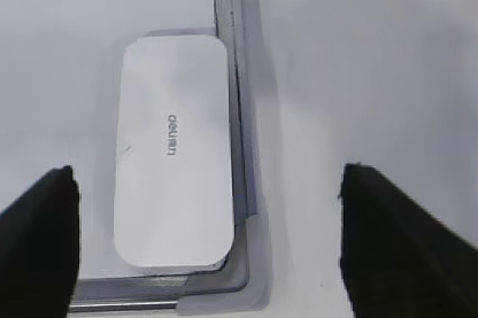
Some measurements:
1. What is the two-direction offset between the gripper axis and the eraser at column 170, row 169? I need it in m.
Shift 0.017 m left and 0.092 m down.
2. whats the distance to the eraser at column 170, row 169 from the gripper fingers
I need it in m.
That's about 0.180 m.
